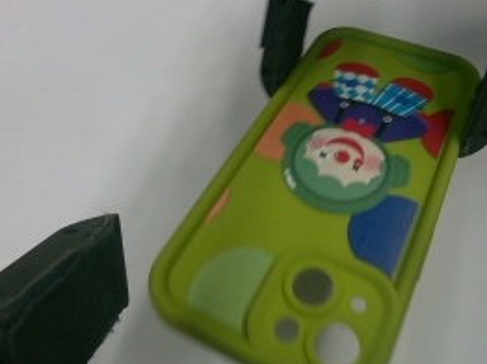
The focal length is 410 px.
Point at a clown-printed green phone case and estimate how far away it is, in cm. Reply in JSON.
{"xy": [290, 260], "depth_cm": 12.9}
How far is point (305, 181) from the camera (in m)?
0.14
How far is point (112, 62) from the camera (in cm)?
27.2
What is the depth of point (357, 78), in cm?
17.1
